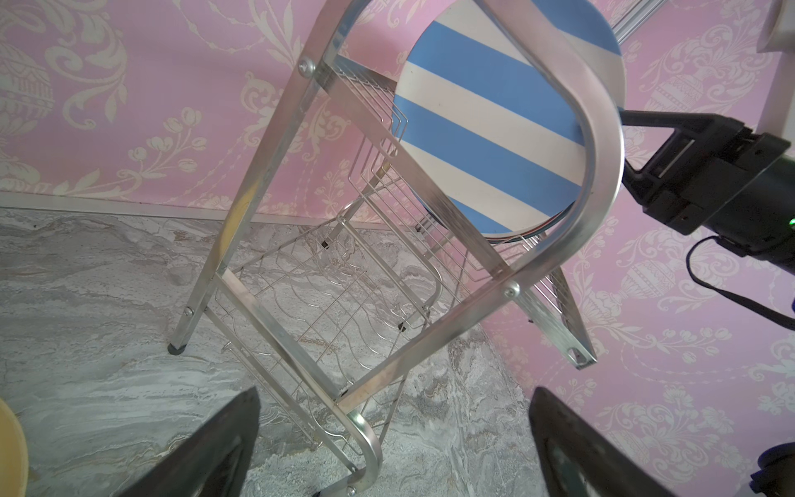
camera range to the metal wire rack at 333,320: 19.0in
